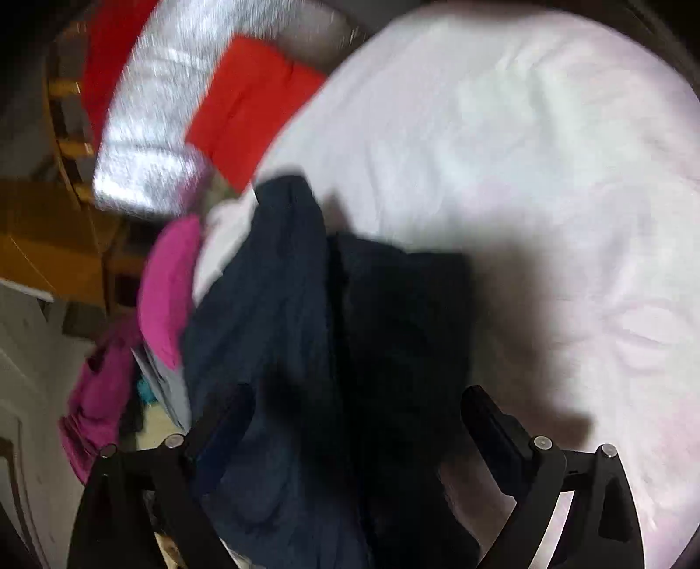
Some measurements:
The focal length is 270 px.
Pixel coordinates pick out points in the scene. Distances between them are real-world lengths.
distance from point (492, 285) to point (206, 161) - 96.6 centimetres
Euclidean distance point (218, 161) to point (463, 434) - 79.0 centimetres
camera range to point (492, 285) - 10.2 centimetres
